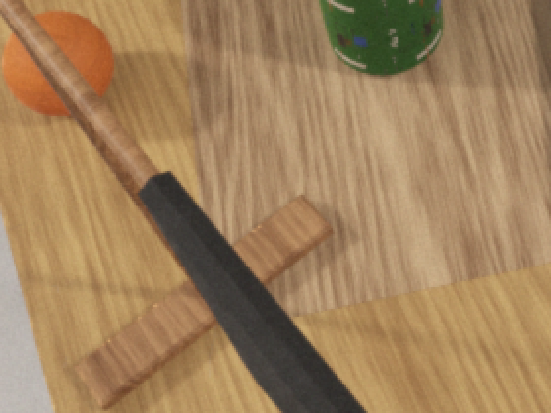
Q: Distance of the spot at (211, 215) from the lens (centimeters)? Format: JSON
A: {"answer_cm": 64.4}
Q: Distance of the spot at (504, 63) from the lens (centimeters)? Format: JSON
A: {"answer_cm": 65.0}
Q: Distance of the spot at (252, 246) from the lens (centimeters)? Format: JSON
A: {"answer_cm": 61.6}
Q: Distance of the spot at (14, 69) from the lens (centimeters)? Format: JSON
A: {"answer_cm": 65.4}
